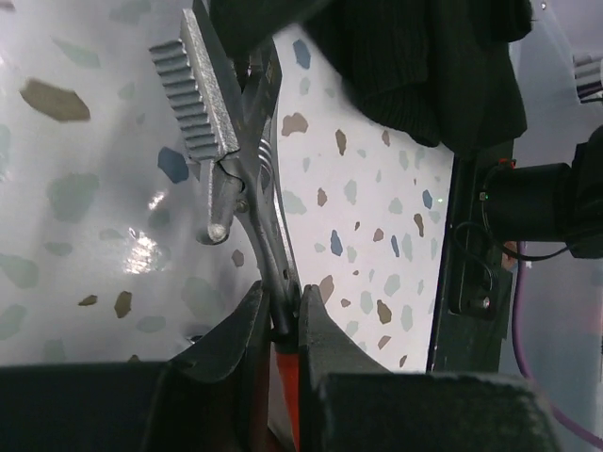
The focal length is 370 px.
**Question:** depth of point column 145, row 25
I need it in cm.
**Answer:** Looks like 14.9 centimeters.

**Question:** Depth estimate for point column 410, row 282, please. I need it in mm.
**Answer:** Close to 269 millimeters.

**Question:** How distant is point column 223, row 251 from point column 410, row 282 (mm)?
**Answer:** 153 millimeters or so.

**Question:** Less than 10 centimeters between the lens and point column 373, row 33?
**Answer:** No.

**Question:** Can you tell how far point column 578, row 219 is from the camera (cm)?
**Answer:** Looks like 25.1 centimeters.

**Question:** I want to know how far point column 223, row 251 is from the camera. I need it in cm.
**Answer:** About 17.2 centimeters.

